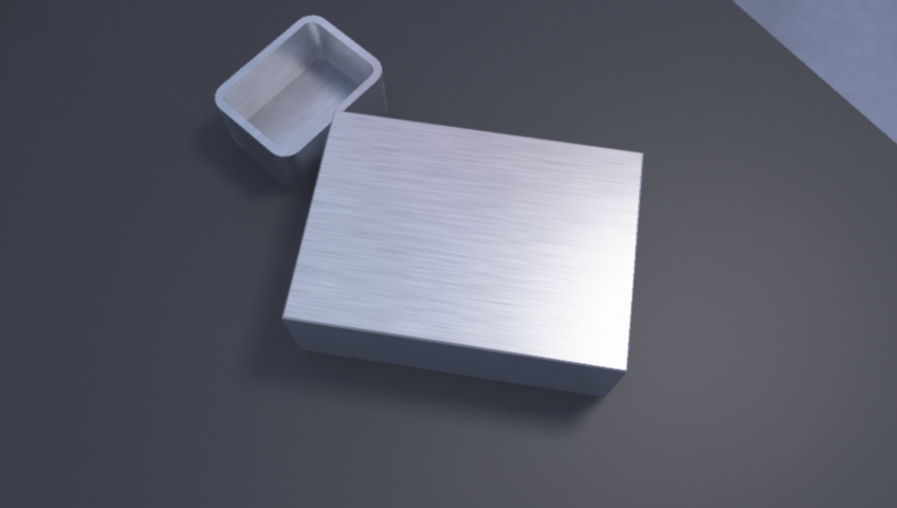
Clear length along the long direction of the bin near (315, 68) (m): 0.062
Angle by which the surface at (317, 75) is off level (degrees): 0
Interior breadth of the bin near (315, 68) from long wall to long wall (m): 0.046
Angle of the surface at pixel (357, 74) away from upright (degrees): 0
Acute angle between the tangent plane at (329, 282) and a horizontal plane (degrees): 0
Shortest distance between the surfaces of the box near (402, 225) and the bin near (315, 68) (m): 0.004
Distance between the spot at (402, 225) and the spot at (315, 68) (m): 0.132
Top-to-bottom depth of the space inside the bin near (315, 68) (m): 0.031
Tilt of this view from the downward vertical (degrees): 22
